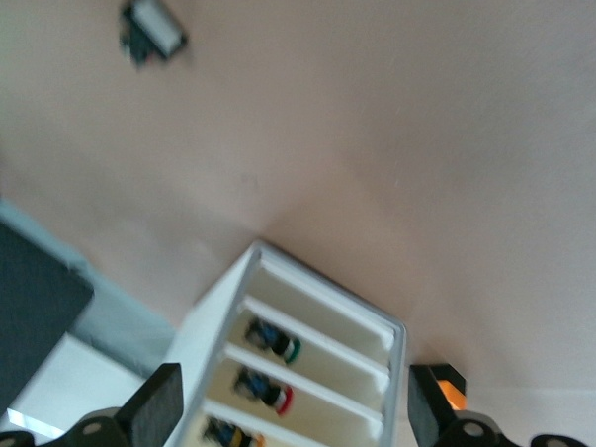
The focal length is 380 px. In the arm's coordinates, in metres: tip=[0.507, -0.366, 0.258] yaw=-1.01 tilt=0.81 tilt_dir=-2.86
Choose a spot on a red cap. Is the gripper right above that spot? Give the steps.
Red cap: at (287, 402)
Spot straight below the gripper: (387, 88)
Gap right in the image ≈ -0.066 m
Gap up in the image ≈ -0.365 m
Image right, in the arm's axes = (cos(yaw), sin(yaw)) = (cos(-1.01), sin(-1.01)) = (0.532, -0.847)
Image up, in the arm's axes = (-sin(yaw), cos(yaw)) = (0.847, 0.532)
Move = gap right × image right + gap up × image up = -0.066 × (0.532, -0.847) + (-0.365) × (0.847, 0.532) = (-0.344, -0.138) m
New position = tip + move = (0.507, -0.366) + (-0.344, -0.138) = (0.163, -0.504) m
Distance to move = √((-0.344)² + (-0.138)²) = 0.371 m
Lined up (within 0.02 m)? 0.371 ≥ 0.02, so no
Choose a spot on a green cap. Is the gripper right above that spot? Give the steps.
Green cap: at (274, 339)
Spot straight below the gripper: (387, 88)
Gap right in the image ≈ -0.103 m
Gap up in the image ≈ -0.326 m
Image right, in the arm's axes = (cos(yaw), sin(yaw)) = (cos(-1.01), sin(-1.01)) = (0.532, -0.847)
Image up, in the arm's axes = (-sin(yaw), cos(yaw)) = (0.847, 0.532)
Move = gap right × image right + gap up × image up = -0.103 × (0.532, -0.847) + (-0.326) × (0.847, 0.532) = (-0.331, -0.086) m
New position = tip + move = (0.507, -0.366) + (-0.331, -0.086) = (0.176, -0.452) m
Distance to move = √((-0.331)² + (-0.086)²) = 0.342 m
Lined up (within 0.02 m)? 0.342 ≥ 0.02, so no
